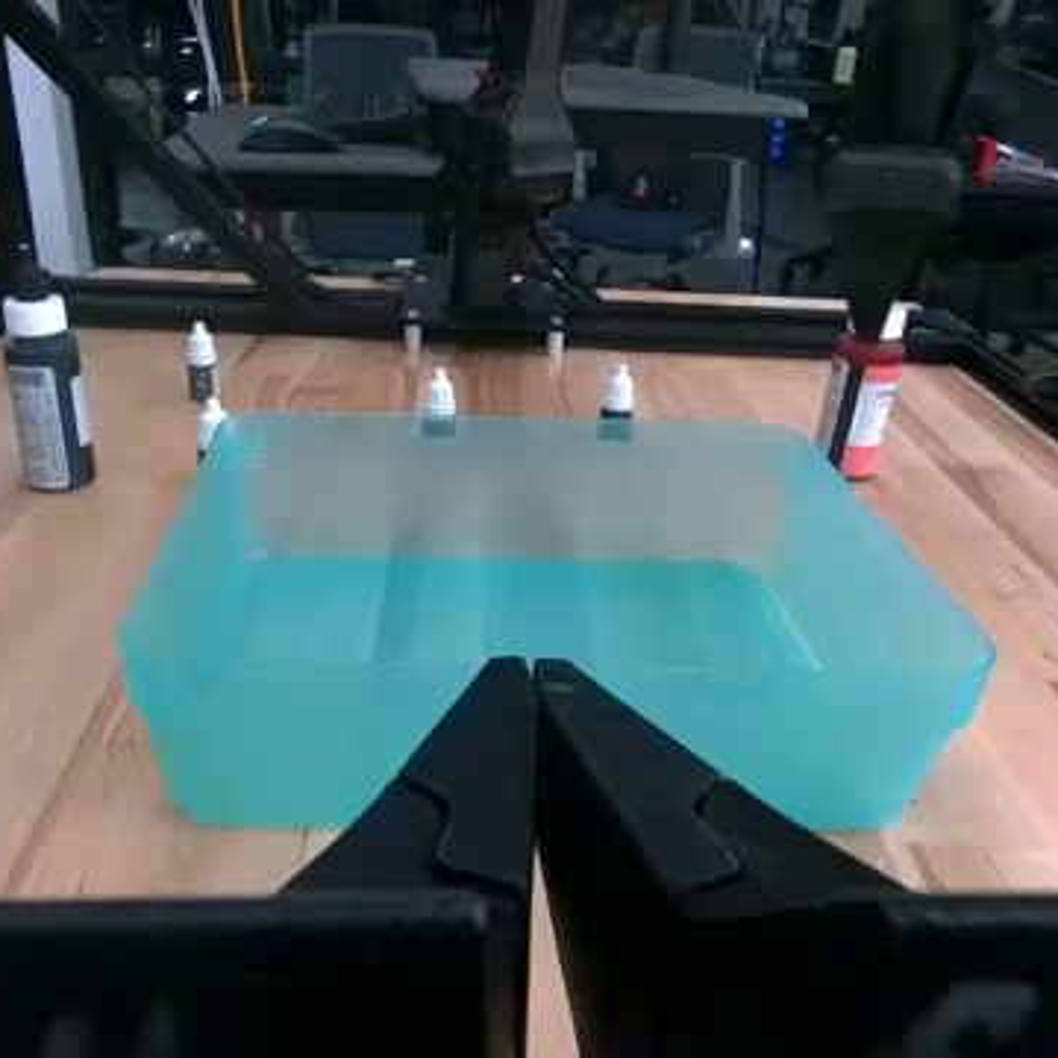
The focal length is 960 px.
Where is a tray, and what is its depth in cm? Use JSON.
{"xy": [551, 630], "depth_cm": 39.2}
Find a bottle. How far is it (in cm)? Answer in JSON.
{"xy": [859, 398], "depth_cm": 49.7}
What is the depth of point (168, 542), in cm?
31.1
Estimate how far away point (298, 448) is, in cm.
41.2
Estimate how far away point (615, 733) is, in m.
0.083
